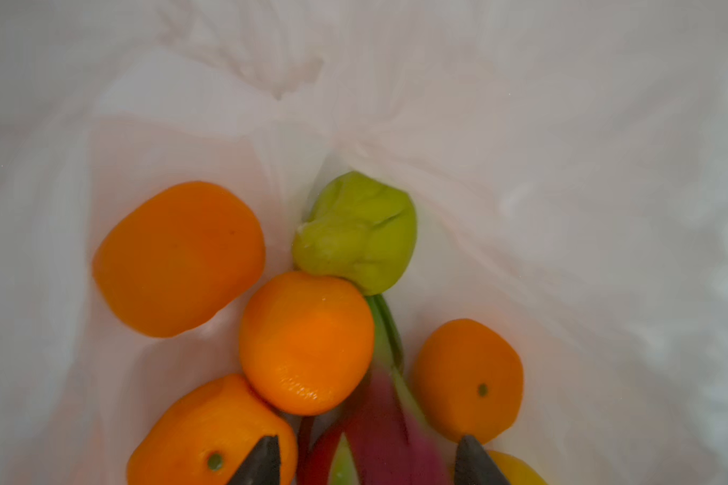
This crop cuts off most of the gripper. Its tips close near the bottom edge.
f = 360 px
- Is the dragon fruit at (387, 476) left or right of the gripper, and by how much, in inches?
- 0.4 in right
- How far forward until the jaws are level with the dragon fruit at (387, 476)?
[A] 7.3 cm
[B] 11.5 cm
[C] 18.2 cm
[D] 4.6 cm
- [D]
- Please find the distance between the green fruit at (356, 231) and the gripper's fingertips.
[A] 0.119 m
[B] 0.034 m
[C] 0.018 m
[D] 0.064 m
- [A]
